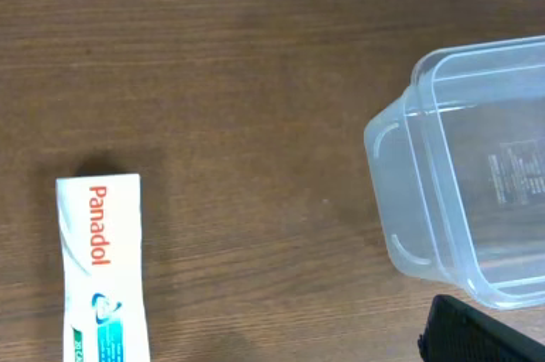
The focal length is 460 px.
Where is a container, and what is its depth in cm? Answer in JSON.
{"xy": [511, 144], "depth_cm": 33.7}
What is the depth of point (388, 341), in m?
0.30
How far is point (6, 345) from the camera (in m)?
0.28
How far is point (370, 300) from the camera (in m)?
0.31
